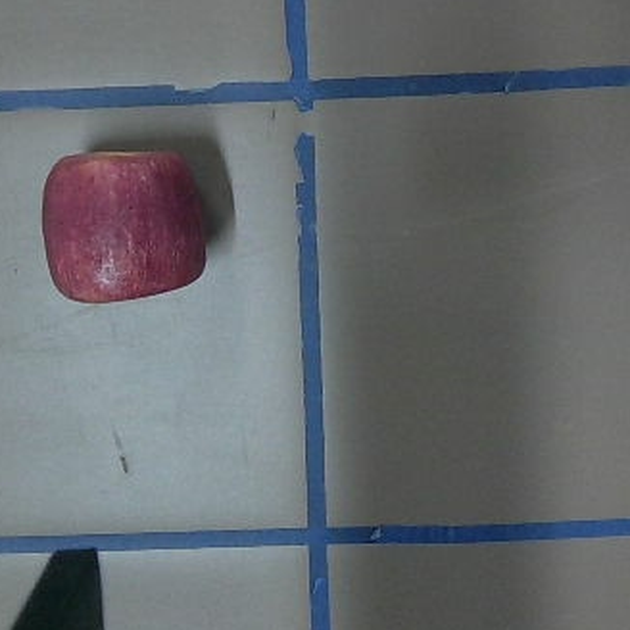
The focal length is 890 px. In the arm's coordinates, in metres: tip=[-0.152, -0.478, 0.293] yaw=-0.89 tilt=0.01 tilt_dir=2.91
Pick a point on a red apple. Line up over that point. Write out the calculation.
Red apple: at (121, 212)
Where the gripper would land: (333, 284)
Gap right in the image ≈ -0.092 m
Gap up in the image ≈ 0.046 m
Image right, in the arm's axes = (cos(yaw), sin(yaw)) = (cos(-0.89), sin(-0.89)) = (0.629, -0.777)
Image up, in the arm's axes = (-sin(yaw), cos(yaw)) = (0.777, 0.629)
Move = gap right × image right + gap up × image up = -0.092 × (0.629, -0.777) + 0.046 × (0.777, 0.629) = (-0.022, 0.100) m
New position = tip + move = (-0.152, -0.478) + (-0.022, 0.100) = (-0.174, -0.378) m
Length of the move = √((-0.022)² + 0.100²) = 0.102 m
Lined up already (within 0.02 m)? 0.102 ≥ 0.02, so no
